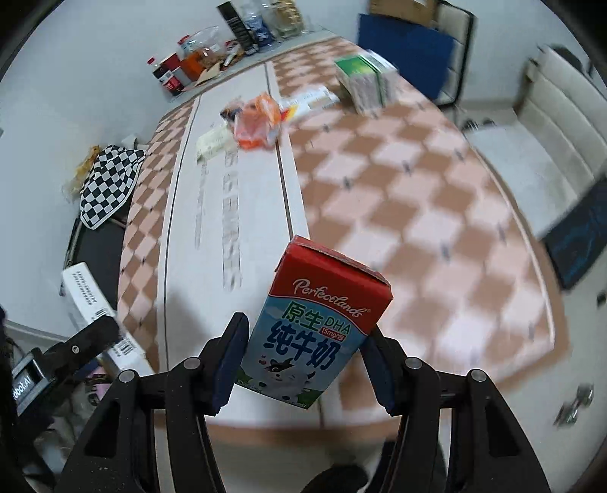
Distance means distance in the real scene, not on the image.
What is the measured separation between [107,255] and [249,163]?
95.3 centimetres

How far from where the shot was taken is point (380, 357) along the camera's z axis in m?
0.082

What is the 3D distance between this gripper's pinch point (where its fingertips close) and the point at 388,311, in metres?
0.096

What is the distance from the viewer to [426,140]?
0.781 ft

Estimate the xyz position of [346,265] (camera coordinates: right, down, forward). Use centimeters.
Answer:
(1.7, 0.4, 9.4)

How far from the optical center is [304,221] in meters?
0.253

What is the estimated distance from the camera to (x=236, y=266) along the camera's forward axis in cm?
26.4

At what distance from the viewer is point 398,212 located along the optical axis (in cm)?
21.9

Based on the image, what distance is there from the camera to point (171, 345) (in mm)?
262

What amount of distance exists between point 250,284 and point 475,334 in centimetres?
22.9

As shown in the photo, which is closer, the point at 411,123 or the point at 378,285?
the point at 378,285

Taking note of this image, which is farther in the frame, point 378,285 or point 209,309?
point 209,309

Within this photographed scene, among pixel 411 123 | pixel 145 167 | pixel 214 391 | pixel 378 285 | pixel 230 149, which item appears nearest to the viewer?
pixel 214 391

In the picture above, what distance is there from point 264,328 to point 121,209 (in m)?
1.178

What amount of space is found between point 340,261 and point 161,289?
311mm

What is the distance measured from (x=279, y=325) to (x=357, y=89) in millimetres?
324

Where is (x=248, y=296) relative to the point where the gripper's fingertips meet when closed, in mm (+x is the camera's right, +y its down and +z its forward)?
(-60, 8, 115)

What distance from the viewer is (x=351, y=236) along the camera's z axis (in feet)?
0.750

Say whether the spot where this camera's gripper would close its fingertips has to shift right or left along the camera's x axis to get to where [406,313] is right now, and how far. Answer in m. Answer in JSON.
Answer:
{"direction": "right", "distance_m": 0.088}

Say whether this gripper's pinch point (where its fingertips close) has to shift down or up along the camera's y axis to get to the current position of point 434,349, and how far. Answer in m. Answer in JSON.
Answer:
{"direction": "down", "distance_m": 0.043}

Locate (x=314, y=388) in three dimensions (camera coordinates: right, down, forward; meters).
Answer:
(0.006, 0.071, 0.111)

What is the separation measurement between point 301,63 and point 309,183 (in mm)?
395

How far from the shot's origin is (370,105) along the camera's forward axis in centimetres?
28.7

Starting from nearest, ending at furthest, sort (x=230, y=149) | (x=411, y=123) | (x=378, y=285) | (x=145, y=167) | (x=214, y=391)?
(x=214, y=391)
(x=378, y=285)
(x=411, y=123)
(x=230, y=149)
(x=145, y=167)

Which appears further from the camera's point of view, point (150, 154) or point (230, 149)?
point (150, 154)

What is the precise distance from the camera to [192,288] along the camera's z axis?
0.917ft

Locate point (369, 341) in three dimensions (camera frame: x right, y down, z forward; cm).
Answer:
(2.9, 3.8, 9.6)
